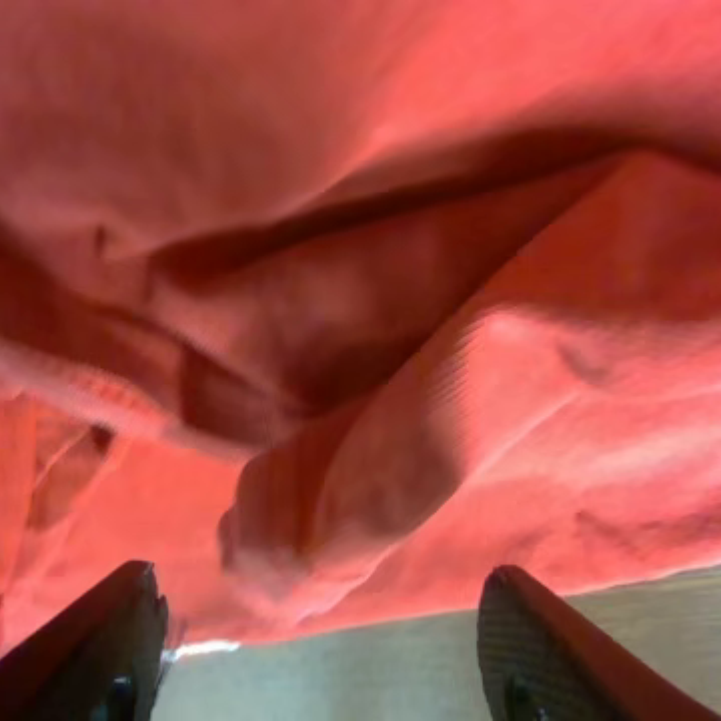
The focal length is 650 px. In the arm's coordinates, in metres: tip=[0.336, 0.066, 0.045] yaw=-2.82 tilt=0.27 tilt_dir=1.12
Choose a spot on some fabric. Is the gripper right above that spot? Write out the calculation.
Fabric: pixel (345, 301)
Where the gripper would land: (338, 504)
Offset right in the image ≈ -0.003 m
Offset up in the image ≈ 0.027 m
Image right, in the arm's axes = (cos(yaw), sin(yaw)) = (cos(-2.82), sin(-2.82)) = (-0.949, -0.316)
Image up, in the arm's axes = (-sin(yaw), cos(yaw)) = (0.316, -0.949)
Move = offset right × image right + offset up × image up = -0.003 × (-0.949, -0.316) + 0.027 × (0.316, -0.949) = (0.011, -0.025) m
New position = tip + move = (0.336, 0.066) + (0.011, -0.025) = (0.347, 0.041) m
Distance to move = √(0.011² + (-0.025)²) = 0.027 m
Lined up (within 0.02 m)? 0.027 ≥ 0.02, so no
